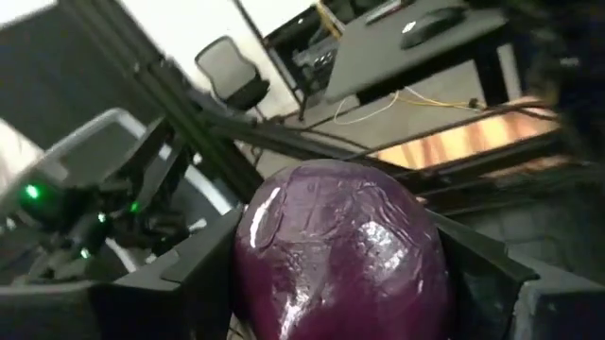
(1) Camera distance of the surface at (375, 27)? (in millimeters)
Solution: 850 mm.
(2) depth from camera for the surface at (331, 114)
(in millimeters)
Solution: 2667 mm.
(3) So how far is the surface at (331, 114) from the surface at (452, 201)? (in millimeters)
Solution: 2398 mm.
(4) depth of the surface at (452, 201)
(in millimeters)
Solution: 328 mm.
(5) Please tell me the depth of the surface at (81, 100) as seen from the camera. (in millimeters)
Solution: 1788 mm.
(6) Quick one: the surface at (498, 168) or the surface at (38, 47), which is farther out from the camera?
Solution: The surface at (38, 47).
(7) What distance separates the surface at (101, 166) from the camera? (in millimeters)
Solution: 972 mm.
